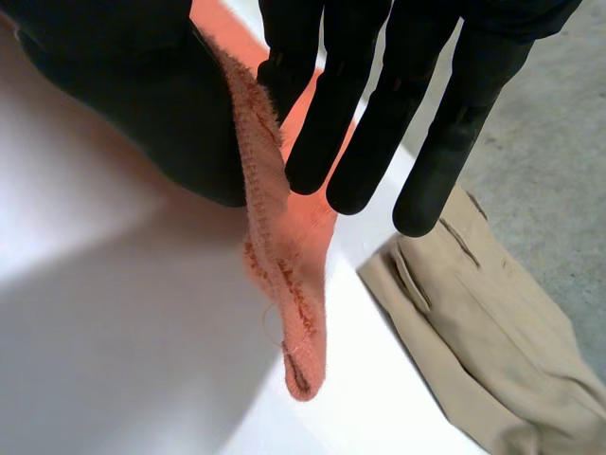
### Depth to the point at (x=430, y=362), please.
0.263 metres

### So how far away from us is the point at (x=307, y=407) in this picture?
0.191 metres

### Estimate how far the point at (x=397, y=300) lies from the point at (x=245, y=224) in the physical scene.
0.124 metres

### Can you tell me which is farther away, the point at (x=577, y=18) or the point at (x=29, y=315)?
the point at (x=577, y=18)

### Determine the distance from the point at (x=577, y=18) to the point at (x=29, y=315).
0.669 metres

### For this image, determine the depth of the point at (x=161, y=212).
0.201 metres

